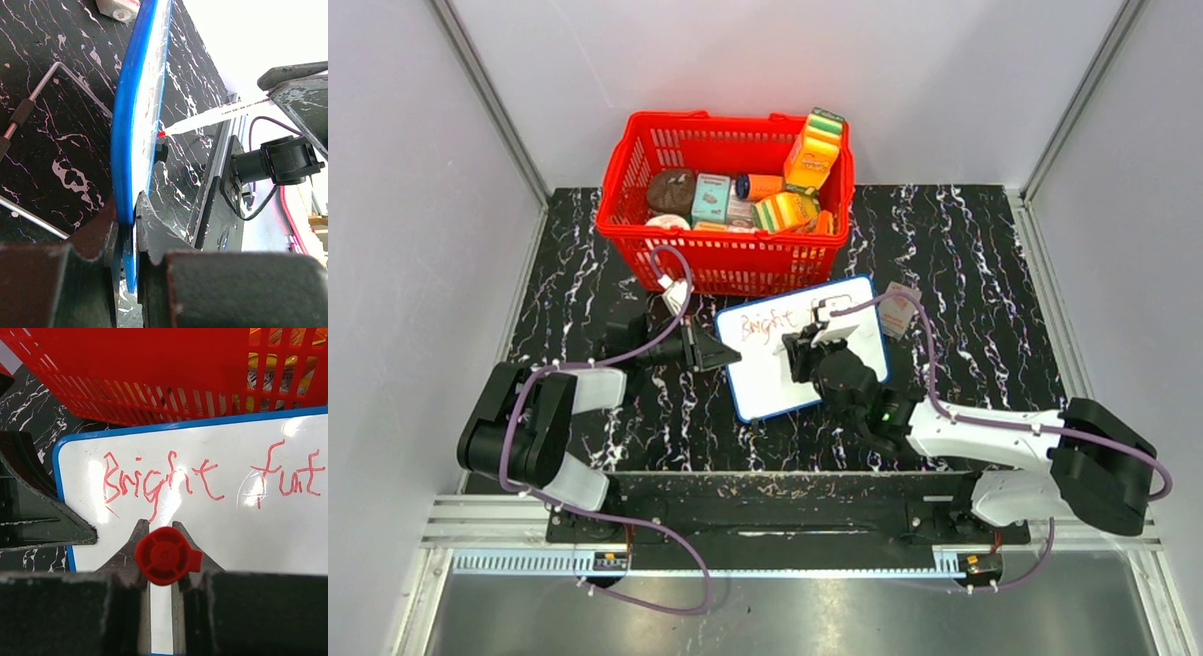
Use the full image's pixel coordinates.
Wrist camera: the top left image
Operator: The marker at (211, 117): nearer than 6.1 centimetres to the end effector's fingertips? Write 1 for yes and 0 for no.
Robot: 0
